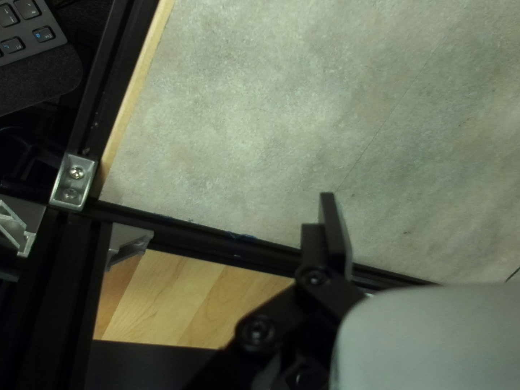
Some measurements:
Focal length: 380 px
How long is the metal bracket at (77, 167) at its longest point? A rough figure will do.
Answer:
0.03 m
